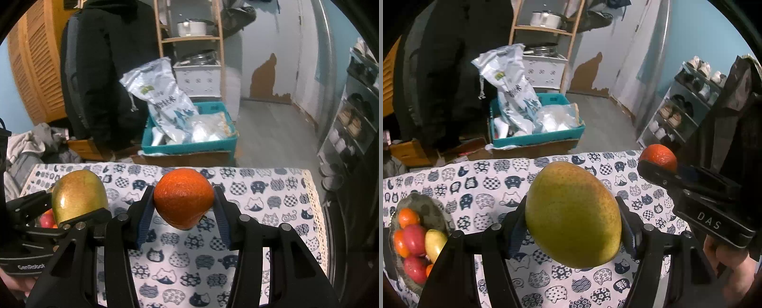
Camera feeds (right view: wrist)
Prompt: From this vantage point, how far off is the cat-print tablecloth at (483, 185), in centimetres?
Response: 27.7

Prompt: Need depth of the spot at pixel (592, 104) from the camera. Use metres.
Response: 1.539

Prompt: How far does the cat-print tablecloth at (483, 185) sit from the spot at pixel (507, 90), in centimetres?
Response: 30.8

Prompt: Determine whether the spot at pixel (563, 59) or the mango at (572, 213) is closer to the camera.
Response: mango at (572, 213)

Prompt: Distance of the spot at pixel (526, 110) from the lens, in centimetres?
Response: 48.0

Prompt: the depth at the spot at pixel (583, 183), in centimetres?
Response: 8.0

